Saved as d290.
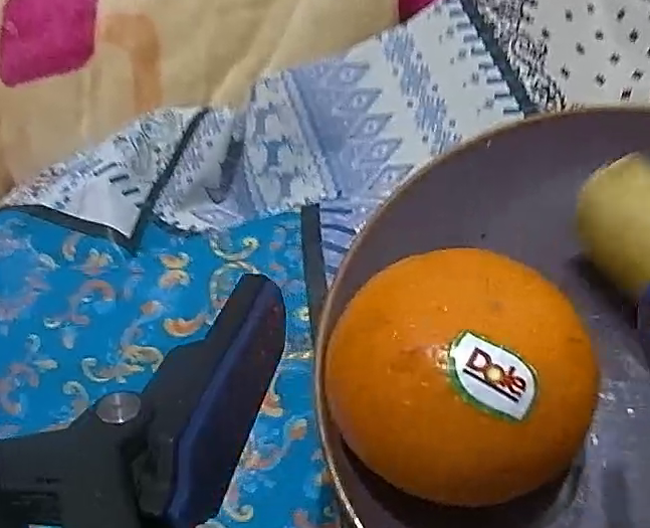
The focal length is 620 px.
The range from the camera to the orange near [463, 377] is 12 cm.
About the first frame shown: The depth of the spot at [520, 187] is 21 cm.
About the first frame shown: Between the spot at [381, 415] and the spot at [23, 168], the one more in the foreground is the spot at [381, 415].
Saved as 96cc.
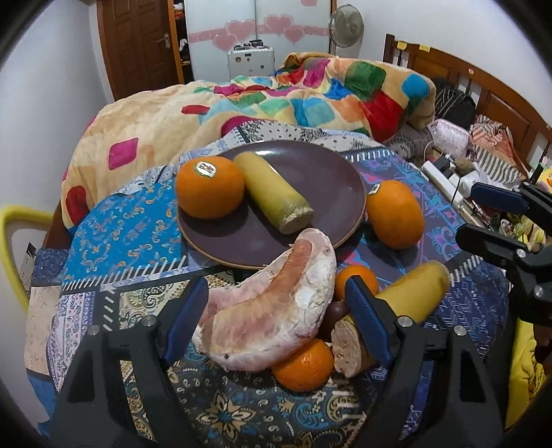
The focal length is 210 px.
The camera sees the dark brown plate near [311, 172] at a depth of 24 cm.
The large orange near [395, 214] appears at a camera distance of 15 cm.
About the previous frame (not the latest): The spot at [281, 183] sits 35 cm from the camera.
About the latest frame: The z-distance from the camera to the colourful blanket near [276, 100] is 52 cm.
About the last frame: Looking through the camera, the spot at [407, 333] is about 6 cm away.
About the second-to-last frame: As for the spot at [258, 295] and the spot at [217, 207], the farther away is the spot at [217, 207].
